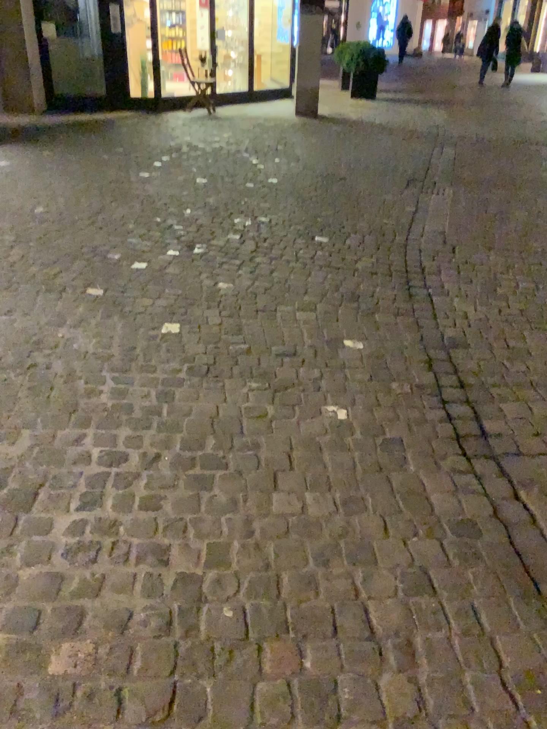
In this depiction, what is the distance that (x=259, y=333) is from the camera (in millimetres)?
2863

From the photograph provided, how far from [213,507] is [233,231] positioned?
2.73 m

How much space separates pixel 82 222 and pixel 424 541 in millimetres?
3319

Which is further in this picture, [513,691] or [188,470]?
[188,470]

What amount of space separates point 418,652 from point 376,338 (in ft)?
5.43

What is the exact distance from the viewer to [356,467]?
2.03 m

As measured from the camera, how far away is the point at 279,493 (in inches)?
74.6

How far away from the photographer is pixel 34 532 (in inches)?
65.7

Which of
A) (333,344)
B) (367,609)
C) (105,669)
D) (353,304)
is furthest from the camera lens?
(353,304)

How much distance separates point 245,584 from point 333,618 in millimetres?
241

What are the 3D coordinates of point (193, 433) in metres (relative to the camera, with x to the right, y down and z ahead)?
(-0.28, 0.27, 2.13)

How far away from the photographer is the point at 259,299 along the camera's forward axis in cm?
322

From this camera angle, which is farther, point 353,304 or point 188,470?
point 353,304

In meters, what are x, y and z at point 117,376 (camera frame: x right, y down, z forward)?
(-0.62, 0.08, 2.42)

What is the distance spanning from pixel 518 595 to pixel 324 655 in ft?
1.87

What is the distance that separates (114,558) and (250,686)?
508 mm

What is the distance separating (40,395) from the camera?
7.40ft

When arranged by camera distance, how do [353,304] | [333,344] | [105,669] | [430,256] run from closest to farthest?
[105,669], [333,344], [353,304], [430,256]

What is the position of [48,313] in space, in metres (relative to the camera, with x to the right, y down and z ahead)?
(-1.07, -0.21, 2.87)

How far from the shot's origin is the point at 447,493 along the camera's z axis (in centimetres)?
194

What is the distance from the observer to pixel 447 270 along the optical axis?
3.77 meters

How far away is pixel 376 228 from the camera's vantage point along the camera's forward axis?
4480mm

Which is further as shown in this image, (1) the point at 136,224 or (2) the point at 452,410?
(1) the point at 136,224
